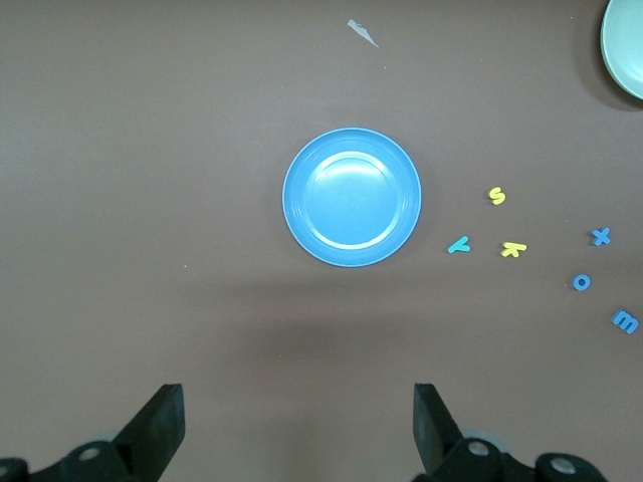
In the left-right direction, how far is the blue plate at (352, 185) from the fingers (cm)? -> 5.0cm to the right
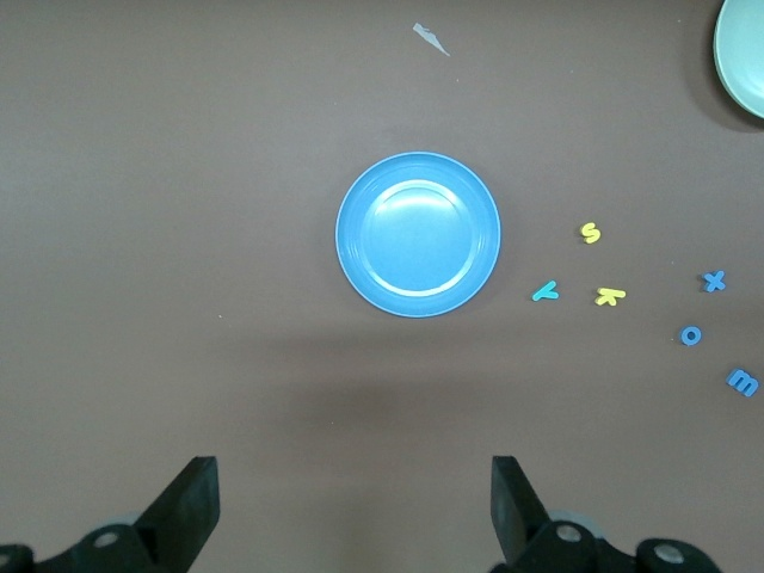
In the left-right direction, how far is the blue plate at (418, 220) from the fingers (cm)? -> 5.0cm to the right
